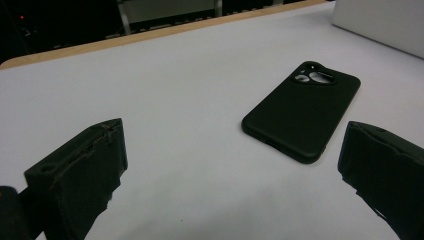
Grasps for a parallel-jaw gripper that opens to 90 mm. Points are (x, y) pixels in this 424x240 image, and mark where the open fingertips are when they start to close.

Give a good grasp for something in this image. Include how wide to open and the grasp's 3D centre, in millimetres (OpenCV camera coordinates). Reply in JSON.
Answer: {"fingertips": [[270, 88], [349, 120]], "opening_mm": 90, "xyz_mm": [108, -18, 242]}

